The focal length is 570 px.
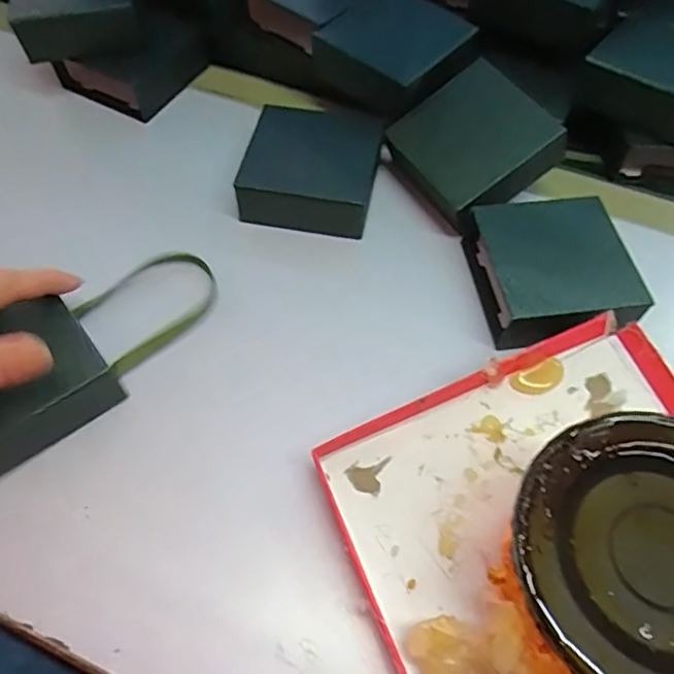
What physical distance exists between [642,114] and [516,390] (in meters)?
0.273

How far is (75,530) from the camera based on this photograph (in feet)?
0.992

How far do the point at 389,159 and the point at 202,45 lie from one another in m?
0.203

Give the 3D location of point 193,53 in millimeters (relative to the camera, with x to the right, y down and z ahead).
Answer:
(-127, -251, 508)

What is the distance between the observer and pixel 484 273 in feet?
1.309

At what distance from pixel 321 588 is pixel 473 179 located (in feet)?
0.895

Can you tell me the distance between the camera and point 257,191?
0.386m

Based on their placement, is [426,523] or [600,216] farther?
[600,216]

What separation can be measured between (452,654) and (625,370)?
0.609 ft

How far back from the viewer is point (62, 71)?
460 mm

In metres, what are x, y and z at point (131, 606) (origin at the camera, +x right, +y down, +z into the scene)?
(-0.102, 0.133, 0.285)

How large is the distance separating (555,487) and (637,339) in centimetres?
14.2

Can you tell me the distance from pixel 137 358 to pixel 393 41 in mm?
306

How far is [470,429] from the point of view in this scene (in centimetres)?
32.5

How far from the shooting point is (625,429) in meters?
0.249

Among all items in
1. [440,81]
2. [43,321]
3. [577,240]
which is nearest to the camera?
[43,321]

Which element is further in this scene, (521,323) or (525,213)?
(525,213)

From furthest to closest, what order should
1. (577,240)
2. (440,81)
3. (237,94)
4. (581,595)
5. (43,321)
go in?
1. (237,94)
2. (440,81)
3. (577,240)
4. (43,321)
5. (581,595)

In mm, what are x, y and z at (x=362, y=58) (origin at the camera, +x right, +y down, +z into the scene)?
(19, -205, 422)

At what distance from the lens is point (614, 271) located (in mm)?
362

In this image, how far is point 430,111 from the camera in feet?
1.374

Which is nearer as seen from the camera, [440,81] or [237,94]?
[440,81]

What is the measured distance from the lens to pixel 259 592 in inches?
11.43
